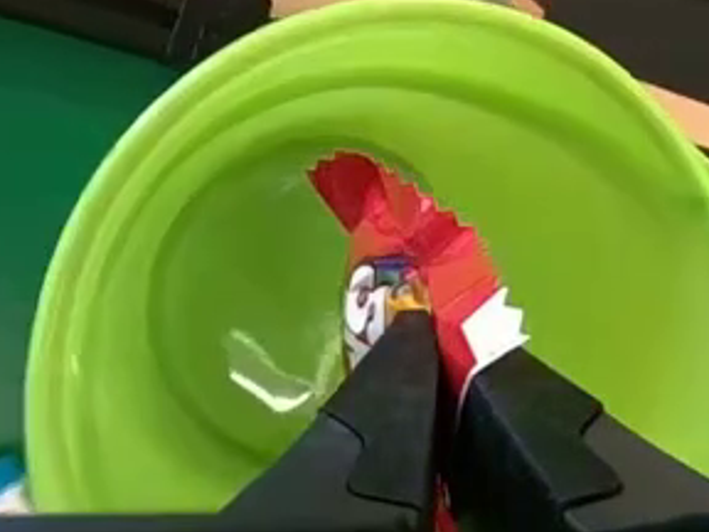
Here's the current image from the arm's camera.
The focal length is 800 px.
**Question:** Estimate the camera's range to the spot at 643,269. Use inches. Tell me briefly.
**Answer:** Around 7.4 inches.

**Question:** Let me know the depth of the red candy packet at 392,269. Use inches. Tell me briefly.
**Answer:** It's roughly 4.4 inches from the lens.

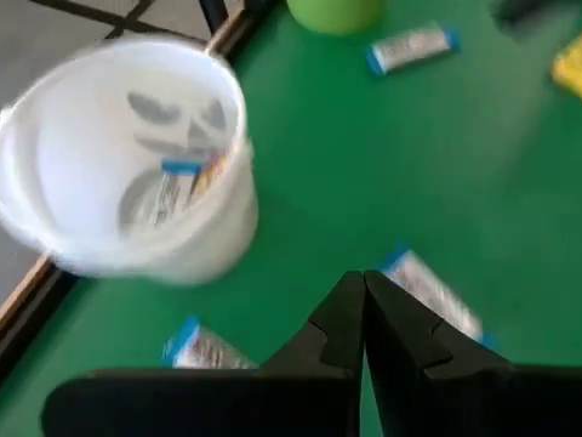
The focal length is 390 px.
**Question:** Estimate the camera's range to the white-and-blue bar at 432,291. Use inches. Tell me briefly.
**Answer:** Around 10.5 inches.

**Question:** Let me know the depth of the spot at 118,304. Use inches. Tell me briefly.
**Answer:** It's roughly 12.2 inches from the lens.

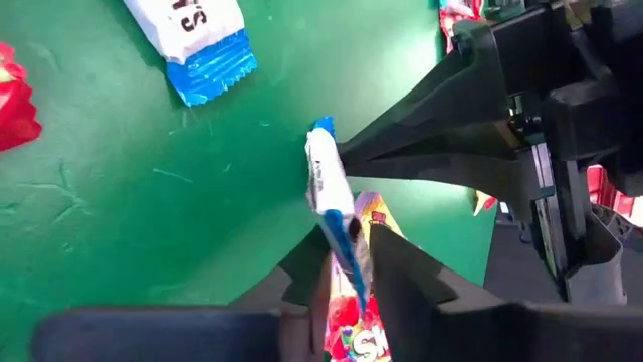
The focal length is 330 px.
**Question:** Estimate the camera's range to the slim white-and-blue bar at 332,201. Use inches. Tell me briefly.
**Answer:** Around 3.8 inches.

**Question:** Let me know the depth of the spot at 521,163. Use inches. Tell me briefly.
**Answer:** It's roughly 4.5 inches from the lens.

